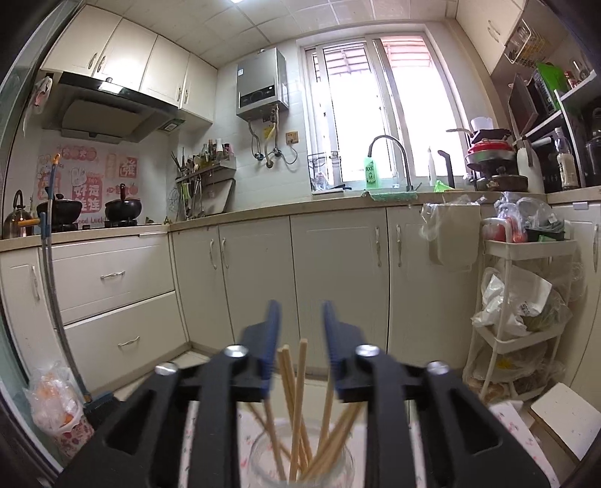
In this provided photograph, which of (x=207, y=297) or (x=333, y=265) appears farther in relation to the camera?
(x=207, y=297)

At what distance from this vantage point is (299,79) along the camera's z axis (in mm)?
1377

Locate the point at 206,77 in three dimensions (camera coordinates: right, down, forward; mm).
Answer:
(-856, -1553, 1490)

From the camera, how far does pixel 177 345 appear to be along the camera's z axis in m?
1.158

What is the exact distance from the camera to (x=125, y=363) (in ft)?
2.611

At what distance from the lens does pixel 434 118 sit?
1.198 meters

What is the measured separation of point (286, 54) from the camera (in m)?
1.374

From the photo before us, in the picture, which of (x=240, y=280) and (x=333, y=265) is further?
(x=240, y=280)

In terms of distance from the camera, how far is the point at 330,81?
1.432 meters

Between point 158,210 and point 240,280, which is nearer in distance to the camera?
point 240,280

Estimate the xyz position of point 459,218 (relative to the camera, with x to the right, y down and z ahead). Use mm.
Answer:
(467, -99, 570)

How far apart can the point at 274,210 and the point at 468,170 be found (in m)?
1.276

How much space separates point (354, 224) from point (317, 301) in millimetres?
341

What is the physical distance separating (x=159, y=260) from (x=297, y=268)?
2.589 ft

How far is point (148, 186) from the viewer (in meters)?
1.512

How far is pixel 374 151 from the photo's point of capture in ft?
4.501

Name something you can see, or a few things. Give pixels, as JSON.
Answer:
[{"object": "jar", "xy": [301, 462]}, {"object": "chopstick tops", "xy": [302, 351]}, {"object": "white rolling cart", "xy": [531, 251]}]

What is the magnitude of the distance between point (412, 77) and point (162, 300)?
7.365ft
